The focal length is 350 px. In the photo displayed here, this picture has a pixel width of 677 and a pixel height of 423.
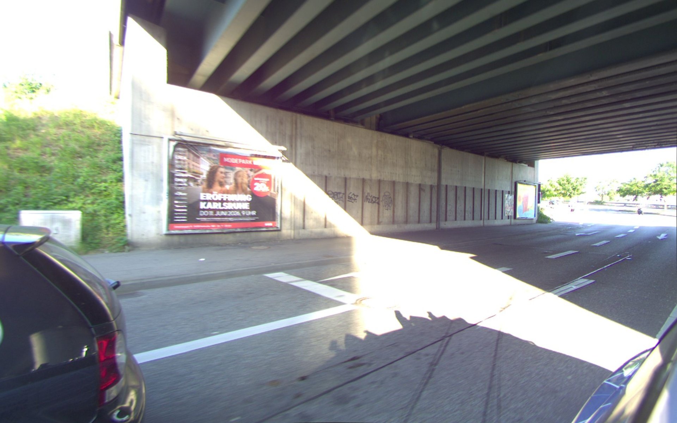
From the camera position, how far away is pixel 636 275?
26.3 feet

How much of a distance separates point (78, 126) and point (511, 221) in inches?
1031

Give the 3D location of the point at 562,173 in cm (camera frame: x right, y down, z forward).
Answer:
(5121, -728, 7856)

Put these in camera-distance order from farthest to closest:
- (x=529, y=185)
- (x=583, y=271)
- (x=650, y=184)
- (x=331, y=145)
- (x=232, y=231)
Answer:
(x=650, y=184) > (x=529, y=185) > (x=331, y=145) > (x=232, y=231) > (x=583, y=271)

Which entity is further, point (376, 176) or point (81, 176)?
point (376, 176)

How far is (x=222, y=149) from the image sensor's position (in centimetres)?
1105

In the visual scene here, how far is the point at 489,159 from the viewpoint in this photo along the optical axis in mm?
23127

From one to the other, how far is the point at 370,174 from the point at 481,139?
343 inches

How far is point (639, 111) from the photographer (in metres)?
14.1

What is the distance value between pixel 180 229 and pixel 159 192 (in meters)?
1.16

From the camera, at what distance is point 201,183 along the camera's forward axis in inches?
417

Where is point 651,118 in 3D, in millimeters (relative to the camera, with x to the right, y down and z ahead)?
(13777, -3694, 15200)

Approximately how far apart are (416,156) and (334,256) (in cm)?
1006

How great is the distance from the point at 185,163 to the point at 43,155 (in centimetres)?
601

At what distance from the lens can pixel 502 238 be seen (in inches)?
636

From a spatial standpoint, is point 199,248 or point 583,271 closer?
point 583,271

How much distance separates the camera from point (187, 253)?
9.04 m

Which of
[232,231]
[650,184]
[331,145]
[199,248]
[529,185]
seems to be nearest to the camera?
[199,248]

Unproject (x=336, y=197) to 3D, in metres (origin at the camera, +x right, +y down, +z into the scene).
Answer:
(0.11, -0.40, 14.36)

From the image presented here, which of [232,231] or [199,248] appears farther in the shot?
[232,231]

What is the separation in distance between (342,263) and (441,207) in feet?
38.8

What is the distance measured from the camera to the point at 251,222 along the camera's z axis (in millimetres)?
11786

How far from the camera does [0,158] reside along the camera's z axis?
1137 cm
